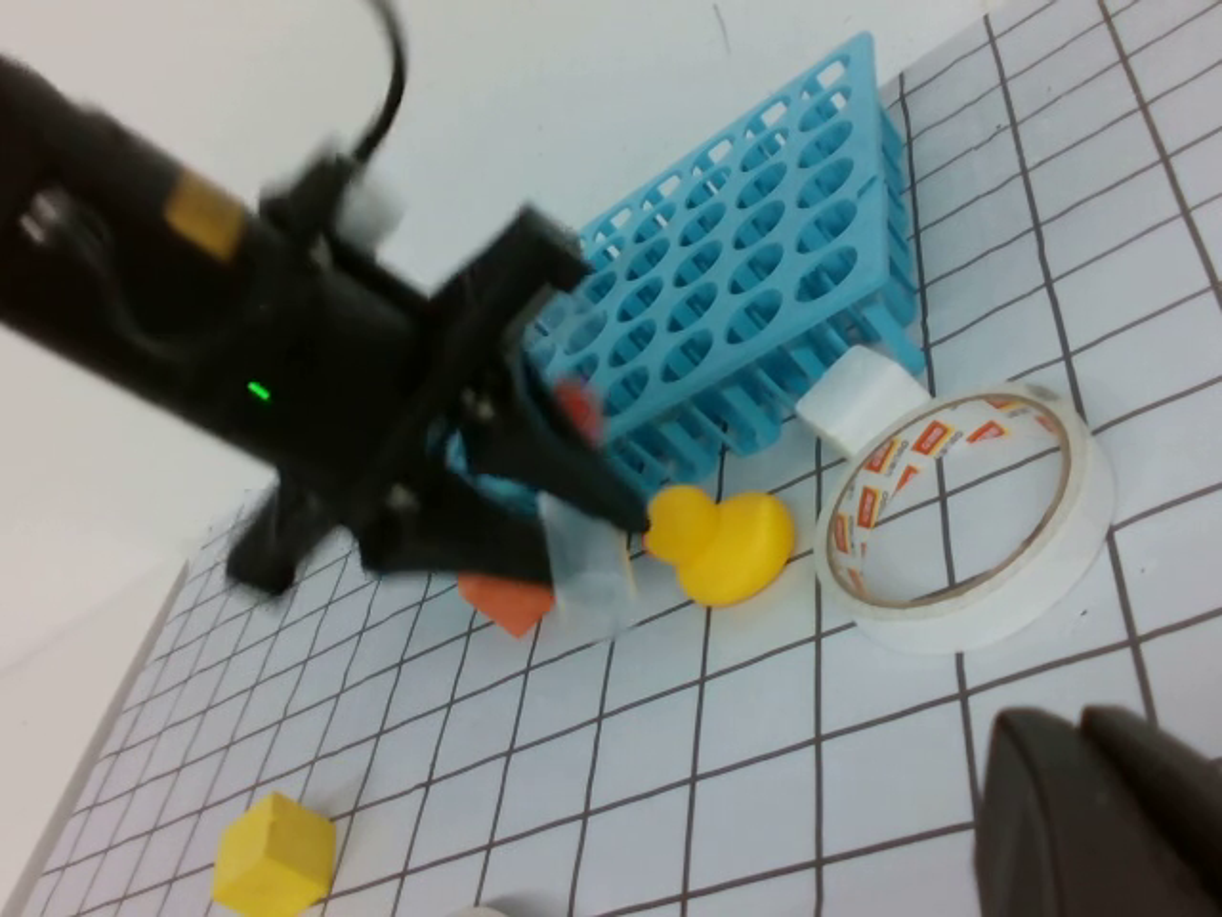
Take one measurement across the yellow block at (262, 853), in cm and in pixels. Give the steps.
Actual span ≈ 4.7 cm
Endpoints: (218, 848), (334, 863)
Span in the image = √((334 − 218)² + (863 − 848)²) = 117 px
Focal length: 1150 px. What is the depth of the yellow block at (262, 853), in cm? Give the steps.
Depth = focal length × actual span / span in the image = 1150 × 4.7 / 117 = 46.2 cm
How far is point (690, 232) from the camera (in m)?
0.52
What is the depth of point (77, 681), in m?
0.86
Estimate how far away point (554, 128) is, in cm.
63.7
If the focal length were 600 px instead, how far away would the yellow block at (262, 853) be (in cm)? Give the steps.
Depth = focal length × actual span / span in the image = 600 × 4.7 / 117 = 24.1 cm
